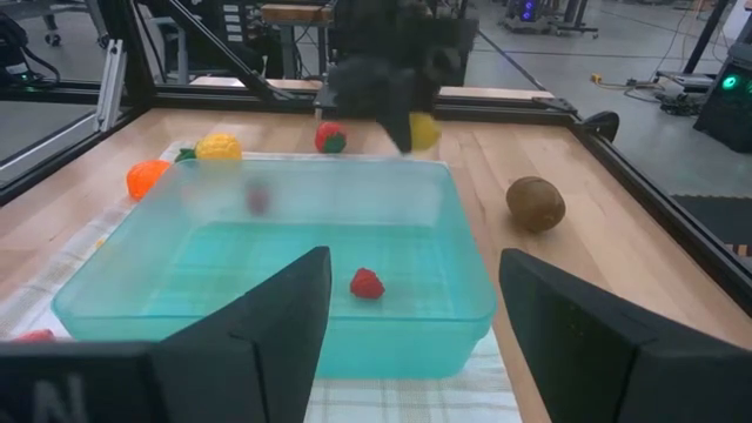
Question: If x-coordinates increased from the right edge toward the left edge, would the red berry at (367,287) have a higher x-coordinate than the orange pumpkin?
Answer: no

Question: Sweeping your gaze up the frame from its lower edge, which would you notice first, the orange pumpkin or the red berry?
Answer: the red berry

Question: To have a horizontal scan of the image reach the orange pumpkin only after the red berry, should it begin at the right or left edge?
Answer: right

